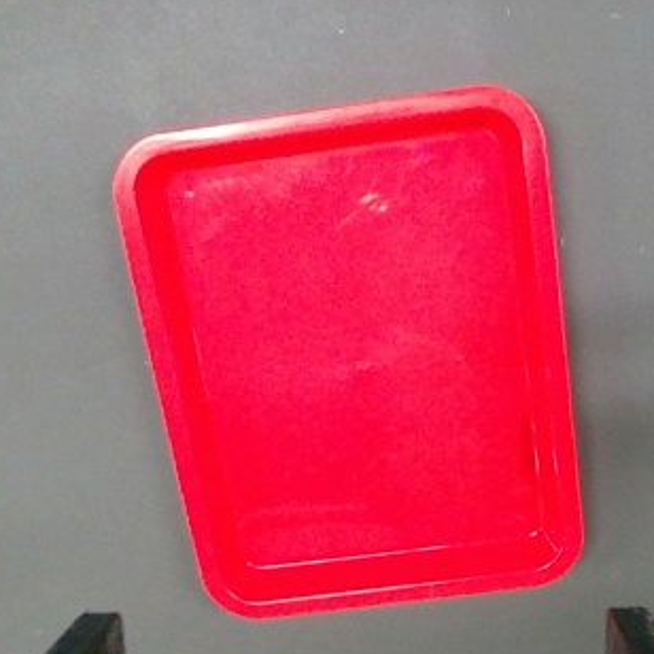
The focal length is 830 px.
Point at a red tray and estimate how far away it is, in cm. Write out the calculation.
Position in the image: (345, 270)
Edge pixels: (321, 112), (394, 599)
Apparent size = sqrt((394 - 321)^2 + (599 - 112)^2) = 492 px
Actual size ≈ 33.3 cm
Distance = focal length * actual size / apparent size = 830 * 33.3 / 492 = 56.2 cm
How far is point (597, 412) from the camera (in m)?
0.565
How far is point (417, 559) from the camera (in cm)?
59.0
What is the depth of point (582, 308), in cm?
54.7
